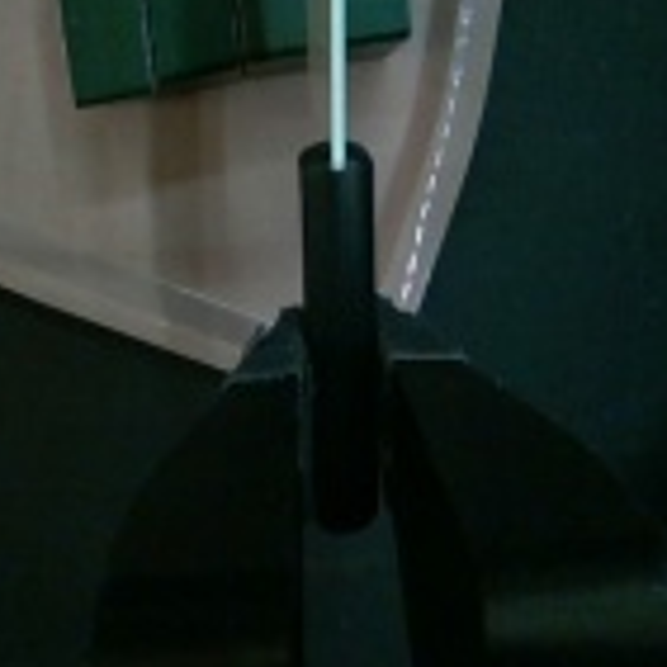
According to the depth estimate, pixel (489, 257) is 25 cm from the camera.
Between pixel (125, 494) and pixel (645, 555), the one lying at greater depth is pixel (125, 494).
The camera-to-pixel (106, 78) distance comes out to 19 cm.
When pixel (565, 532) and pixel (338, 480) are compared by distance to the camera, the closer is pixel (565, 532).
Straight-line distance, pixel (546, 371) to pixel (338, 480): 14 cm.
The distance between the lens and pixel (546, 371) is 25 cm.
